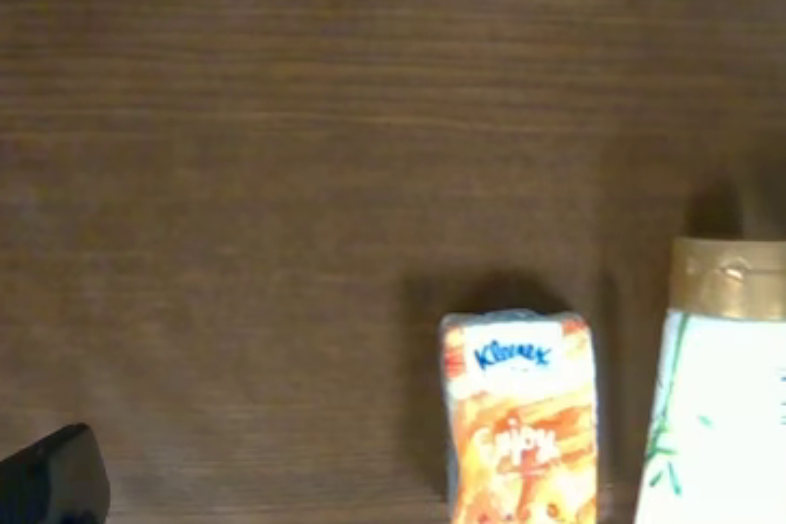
**How much reach is still needed along the approach axis to get level with the orange Kleenex tissue pack at (519, 352)?
[A] 12.6 centimeters [B] 6.7 centimeters**
[A]

**Is the orange Kleenex tissue pack at (519, 352) leftward or rightward of the gripper?
[A] right [B] left**
[A]

